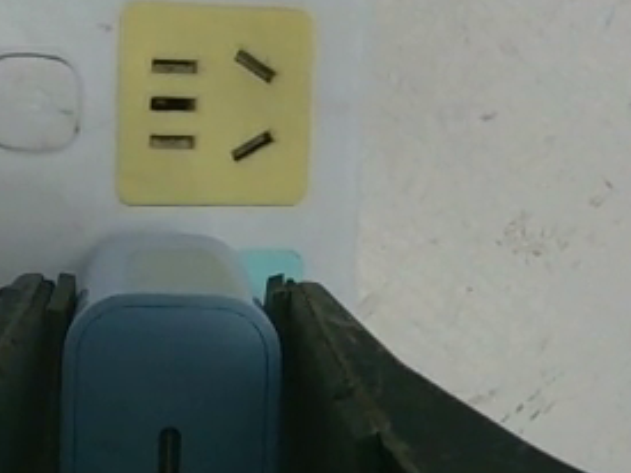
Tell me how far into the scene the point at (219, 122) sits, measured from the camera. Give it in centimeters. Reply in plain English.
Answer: Looking through the camera, the point at (219, 122) is about 19.9 centimeters away.
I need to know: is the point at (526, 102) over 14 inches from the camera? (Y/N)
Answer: N.
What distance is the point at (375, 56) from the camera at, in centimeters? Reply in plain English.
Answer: The z-distance from the camera to the point at (375, 56) is 21.6 centimeters.
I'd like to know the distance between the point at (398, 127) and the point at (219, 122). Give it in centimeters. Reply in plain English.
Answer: The distance separating the point at (398, 127) and the point at (219, 122) is roughly 4.4 centimeters.
